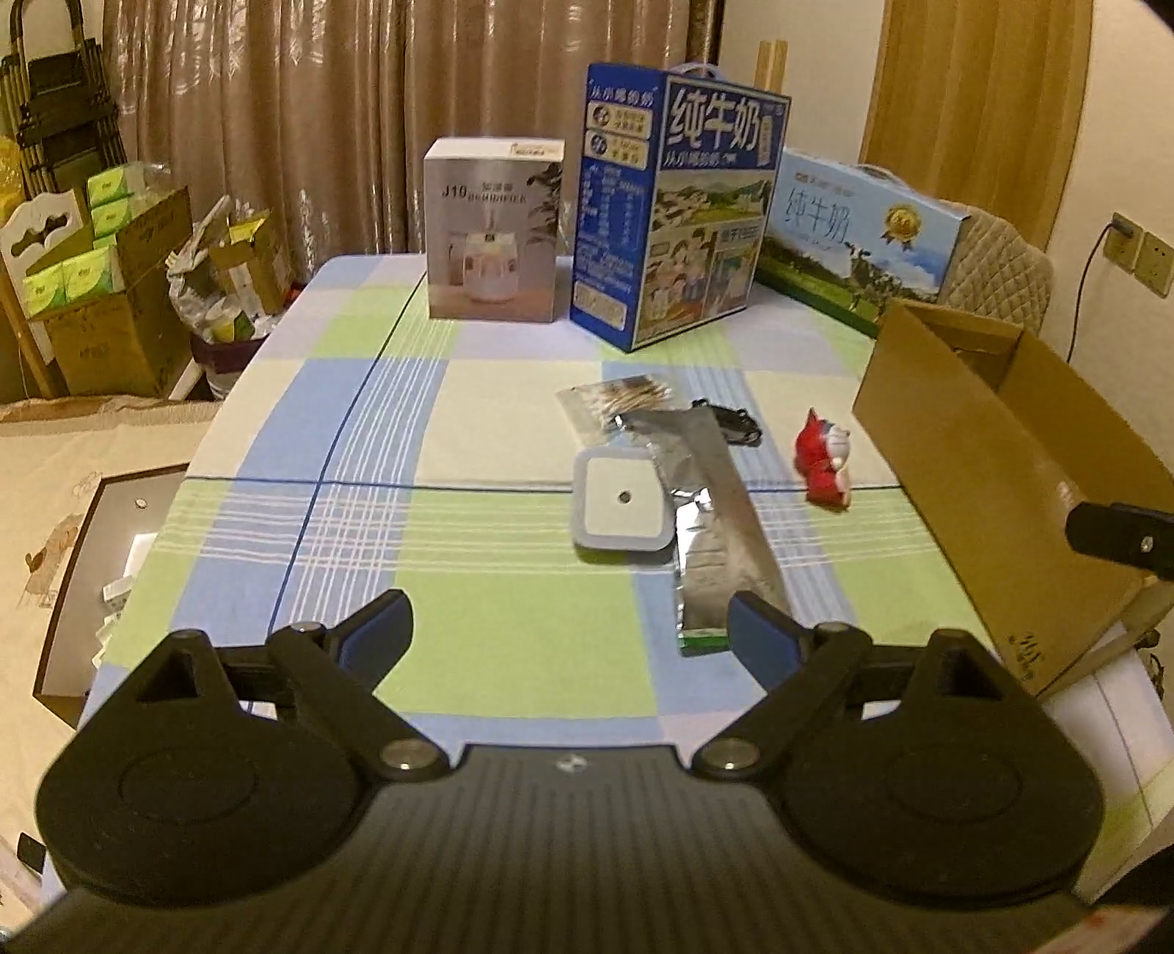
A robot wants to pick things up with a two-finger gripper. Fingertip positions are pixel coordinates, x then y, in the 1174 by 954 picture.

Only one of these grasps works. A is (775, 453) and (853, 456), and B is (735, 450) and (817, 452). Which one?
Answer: A

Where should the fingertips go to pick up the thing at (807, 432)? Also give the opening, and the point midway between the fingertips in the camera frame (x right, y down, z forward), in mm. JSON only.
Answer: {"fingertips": [[772, 457], [861, 464]], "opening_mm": 85, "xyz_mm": [200, -3, 411]}

